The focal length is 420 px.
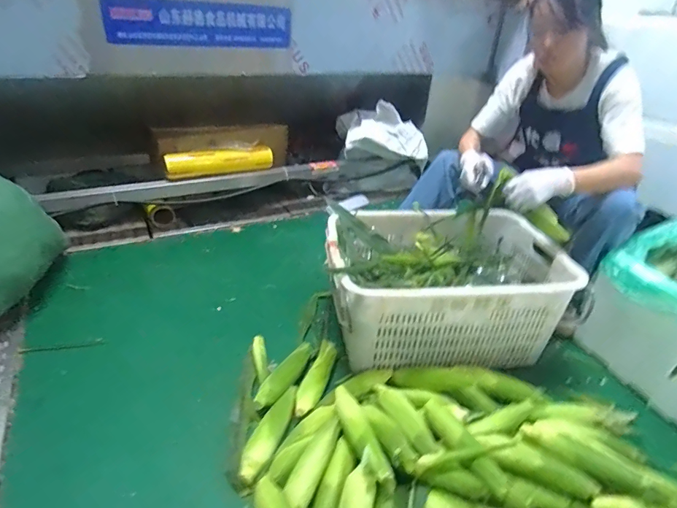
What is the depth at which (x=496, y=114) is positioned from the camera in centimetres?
135.1

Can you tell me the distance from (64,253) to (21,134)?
45.1 centimetres

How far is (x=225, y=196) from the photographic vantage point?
1756 millimetres

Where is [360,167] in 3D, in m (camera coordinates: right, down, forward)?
(0.102, -0.409, 1.987)

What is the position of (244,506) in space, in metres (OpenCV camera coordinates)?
(-0.180, 0.485, 0.807)

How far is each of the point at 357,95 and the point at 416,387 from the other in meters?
1.353

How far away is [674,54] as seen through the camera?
177.4 cm

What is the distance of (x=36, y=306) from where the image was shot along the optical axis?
4.079 ft

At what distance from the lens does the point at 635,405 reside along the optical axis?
3.552ft

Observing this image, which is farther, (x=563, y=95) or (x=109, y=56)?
(x=109, y=56)

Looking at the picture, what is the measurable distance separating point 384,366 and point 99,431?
2.186ft

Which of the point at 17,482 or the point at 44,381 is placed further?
the point at 44,381

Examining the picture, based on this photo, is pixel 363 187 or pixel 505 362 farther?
pixel 363 187

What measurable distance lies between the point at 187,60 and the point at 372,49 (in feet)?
2.420

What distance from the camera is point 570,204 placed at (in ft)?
3.932

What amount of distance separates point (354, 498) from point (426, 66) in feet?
5.515

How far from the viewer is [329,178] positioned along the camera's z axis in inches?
77.45

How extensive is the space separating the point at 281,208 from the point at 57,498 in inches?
55.69

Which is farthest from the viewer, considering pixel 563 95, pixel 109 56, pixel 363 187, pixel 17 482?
pixel 363 187

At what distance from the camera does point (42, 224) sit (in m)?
1.270

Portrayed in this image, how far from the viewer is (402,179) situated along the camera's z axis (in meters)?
2.144

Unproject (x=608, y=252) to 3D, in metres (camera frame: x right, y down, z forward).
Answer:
(0.737, -0.005, 1.148)

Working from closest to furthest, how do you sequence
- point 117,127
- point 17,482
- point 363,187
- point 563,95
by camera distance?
point 17,482 < point 563,95 < point 117,127 < point 363,187
